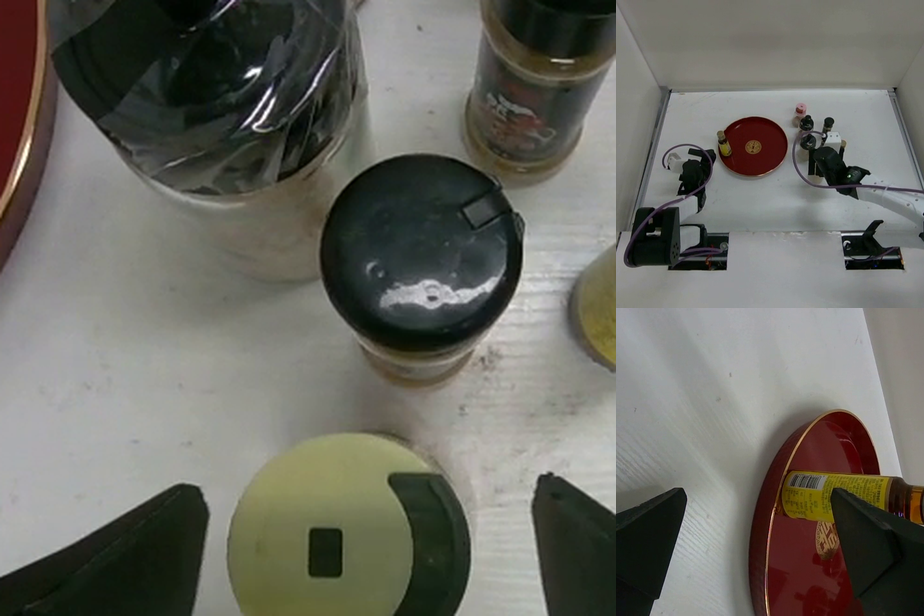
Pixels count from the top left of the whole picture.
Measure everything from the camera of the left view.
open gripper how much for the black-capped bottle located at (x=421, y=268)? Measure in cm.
My estimate is 4.0 cm.
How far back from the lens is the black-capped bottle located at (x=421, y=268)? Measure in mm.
145 mm from the camera.
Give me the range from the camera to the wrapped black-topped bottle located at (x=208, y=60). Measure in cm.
Approximately 14.3 cm.
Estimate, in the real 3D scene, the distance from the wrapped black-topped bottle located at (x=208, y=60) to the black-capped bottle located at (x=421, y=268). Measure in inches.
Straight line: 2.3 in.
